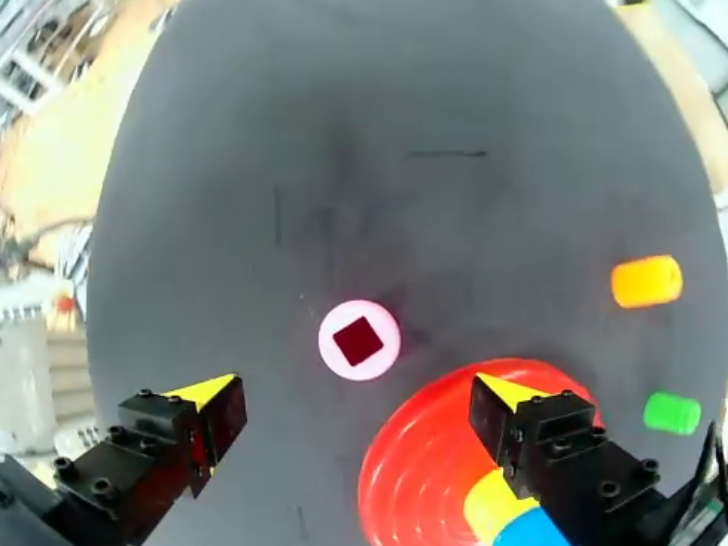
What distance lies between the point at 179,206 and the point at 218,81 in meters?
0.118

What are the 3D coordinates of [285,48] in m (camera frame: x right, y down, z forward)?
(-0.069, -0.193, 0.214)

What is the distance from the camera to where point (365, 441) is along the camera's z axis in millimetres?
171

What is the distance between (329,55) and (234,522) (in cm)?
37.4

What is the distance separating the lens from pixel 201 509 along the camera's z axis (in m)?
0.169

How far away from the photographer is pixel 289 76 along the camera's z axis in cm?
20.8

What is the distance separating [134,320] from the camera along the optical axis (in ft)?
0.621

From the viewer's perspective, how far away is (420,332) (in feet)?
0.583

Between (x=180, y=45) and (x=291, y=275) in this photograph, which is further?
(x=180, y=45)

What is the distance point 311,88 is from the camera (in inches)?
8.08

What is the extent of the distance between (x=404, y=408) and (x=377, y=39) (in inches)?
10.86

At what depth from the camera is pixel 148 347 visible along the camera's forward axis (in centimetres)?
18.6

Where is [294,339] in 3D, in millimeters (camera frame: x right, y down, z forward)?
(-41, 40, 181)

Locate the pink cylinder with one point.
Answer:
(356, 341)

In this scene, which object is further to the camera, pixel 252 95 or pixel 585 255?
pixel 252 95

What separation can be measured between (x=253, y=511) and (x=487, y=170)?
0.947ft

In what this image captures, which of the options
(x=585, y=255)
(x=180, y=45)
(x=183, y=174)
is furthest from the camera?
(x=180, y=45)

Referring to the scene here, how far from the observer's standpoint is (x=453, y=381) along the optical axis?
0.529 feet
